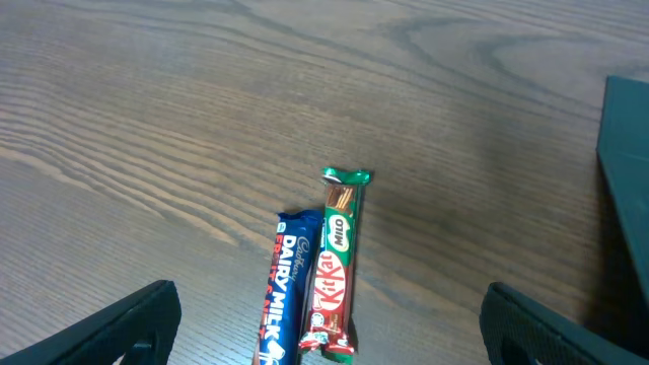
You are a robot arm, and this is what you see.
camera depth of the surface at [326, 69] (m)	0.329
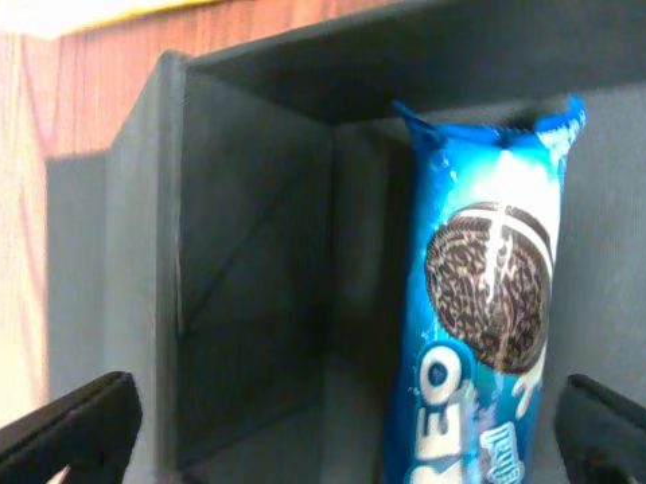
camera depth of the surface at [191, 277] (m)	0.134
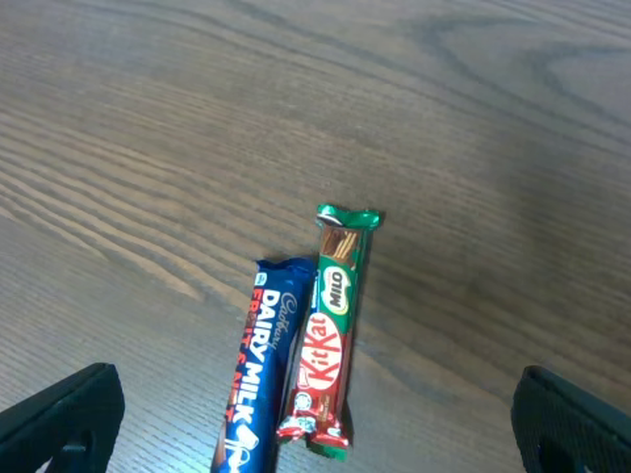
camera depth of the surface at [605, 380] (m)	0.236
